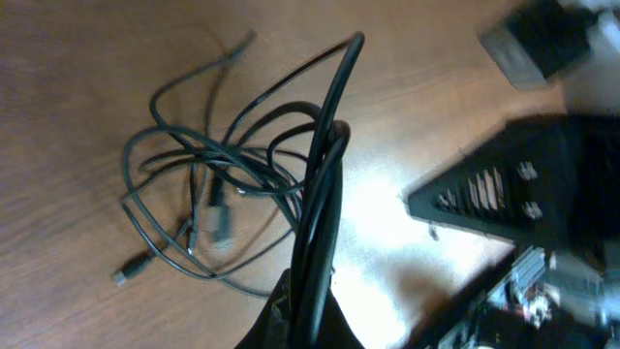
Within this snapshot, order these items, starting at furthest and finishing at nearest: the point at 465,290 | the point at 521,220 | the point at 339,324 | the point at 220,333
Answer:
the point at 465,290, the point at 220,333, the point at 521,220, the point at 339,324

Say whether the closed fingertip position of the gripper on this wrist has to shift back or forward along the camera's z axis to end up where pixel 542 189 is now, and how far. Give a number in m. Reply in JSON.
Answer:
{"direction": "forward", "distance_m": 0.061}

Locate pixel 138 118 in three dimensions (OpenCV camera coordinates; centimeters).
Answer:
(-13.3, -4.3, 24.0)

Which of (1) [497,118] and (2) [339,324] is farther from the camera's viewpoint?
(1) [497,118]

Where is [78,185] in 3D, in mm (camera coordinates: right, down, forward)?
(-168, 8, 225)

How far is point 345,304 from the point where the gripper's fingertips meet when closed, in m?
0.290

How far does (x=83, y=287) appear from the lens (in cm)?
23.2

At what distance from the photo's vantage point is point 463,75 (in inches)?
16.81

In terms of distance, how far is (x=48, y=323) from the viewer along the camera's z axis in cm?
22.4

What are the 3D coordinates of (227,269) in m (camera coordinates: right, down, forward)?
(-0.076, 0.087, 0.286)

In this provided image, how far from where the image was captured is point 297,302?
2.77 inches

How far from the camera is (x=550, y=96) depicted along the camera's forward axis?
1.807 feet

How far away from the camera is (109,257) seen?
239 mm

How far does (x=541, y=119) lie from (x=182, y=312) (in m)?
0.295

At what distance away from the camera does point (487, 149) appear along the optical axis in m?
0.171

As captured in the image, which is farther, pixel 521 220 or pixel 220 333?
pixel 220 333

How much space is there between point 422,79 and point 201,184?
0.292m

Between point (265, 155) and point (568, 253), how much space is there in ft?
0.748

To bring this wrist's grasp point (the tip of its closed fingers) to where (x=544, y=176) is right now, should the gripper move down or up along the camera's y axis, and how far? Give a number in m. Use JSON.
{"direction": "up", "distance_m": 0.033}

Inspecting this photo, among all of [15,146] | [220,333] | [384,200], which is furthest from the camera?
[384,200]

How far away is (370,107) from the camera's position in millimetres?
352

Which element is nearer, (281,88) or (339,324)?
(339,324)

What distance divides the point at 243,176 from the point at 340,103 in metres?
0.128

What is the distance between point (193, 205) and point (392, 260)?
251 millimetres

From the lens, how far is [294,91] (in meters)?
0.304

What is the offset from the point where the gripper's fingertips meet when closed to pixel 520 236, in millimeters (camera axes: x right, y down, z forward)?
(113, -1, 71)
